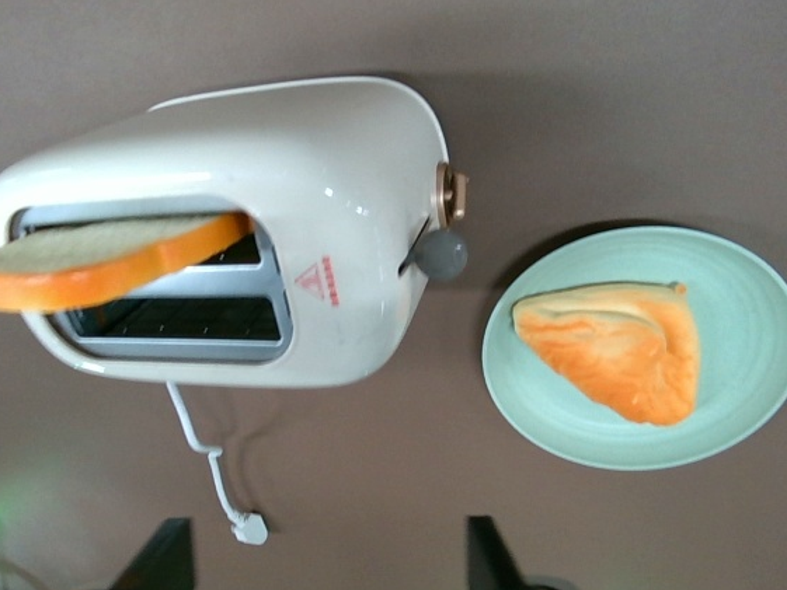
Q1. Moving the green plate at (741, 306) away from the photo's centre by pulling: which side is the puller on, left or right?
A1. right

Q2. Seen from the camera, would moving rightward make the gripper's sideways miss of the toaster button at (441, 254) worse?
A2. no

